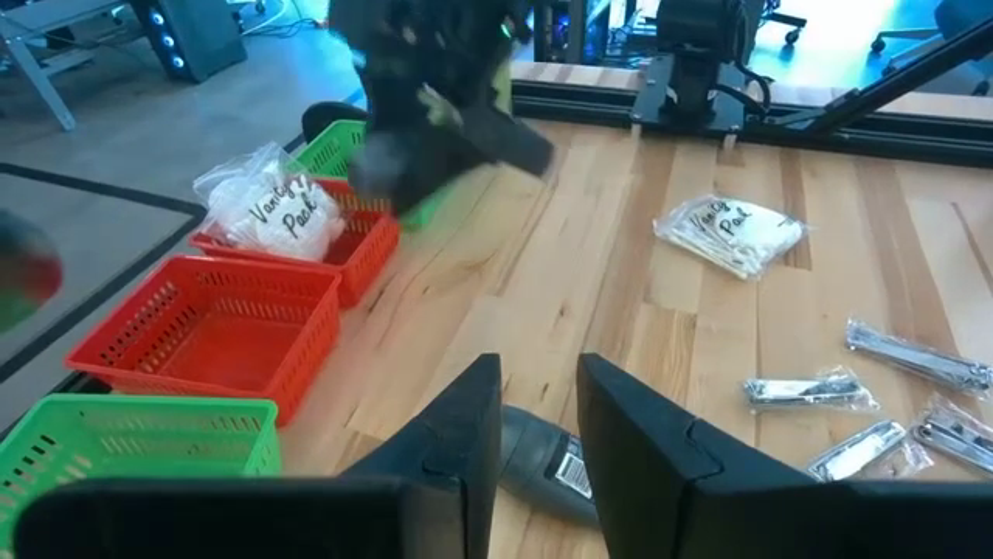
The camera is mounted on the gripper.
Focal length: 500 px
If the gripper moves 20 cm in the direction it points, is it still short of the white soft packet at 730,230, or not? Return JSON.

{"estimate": true}

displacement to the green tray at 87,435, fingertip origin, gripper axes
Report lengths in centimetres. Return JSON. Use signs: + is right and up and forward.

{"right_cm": -27.1, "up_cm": -14.1, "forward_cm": 16.5}

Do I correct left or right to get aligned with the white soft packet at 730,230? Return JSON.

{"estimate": "right"}

